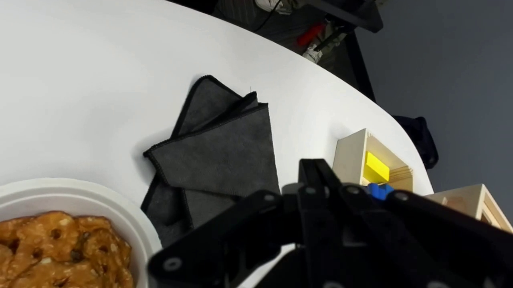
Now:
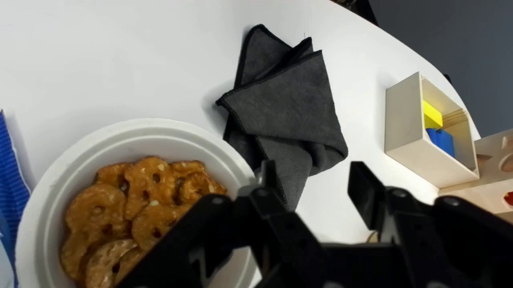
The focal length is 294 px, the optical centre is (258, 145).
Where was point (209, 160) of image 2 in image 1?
[114, 217]
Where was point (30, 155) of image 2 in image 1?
out of view
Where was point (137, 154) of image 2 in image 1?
[38, 210]
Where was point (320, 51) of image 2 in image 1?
[265, 104]
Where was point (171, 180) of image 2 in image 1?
[73, 236]
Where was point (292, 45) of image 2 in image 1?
[242, 95]
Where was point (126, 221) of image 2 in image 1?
[9, 280]
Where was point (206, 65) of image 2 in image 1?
[145, 113]
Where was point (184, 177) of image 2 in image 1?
[89, 232]
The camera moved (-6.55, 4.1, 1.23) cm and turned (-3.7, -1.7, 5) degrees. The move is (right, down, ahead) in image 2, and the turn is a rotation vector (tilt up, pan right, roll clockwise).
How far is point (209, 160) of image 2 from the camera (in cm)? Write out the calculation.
In image 1: (114, 217)
Lens distortion: small
Corrected for the turn = (114, 217) rotated by (3.7, 1.7, -5) degrees = (132, 208)
Parallax in x = 132 - 209 = -77 px
Pixels from centre = 132 - 258 = -126 px
Depth = (focal length × move right - pixels from centre × move ahead) / parallax = (294 × (-6.55) - (-126) × 1.23) / (-77) = (-1925.7 - (-154.98)) / (-77) = -1770.72 / (-77) = 23.0 cm
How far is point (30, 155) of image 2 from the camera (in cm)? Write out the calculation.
In image 1: out of view, so can't triangulate
Depth ≈ 21.4 cm
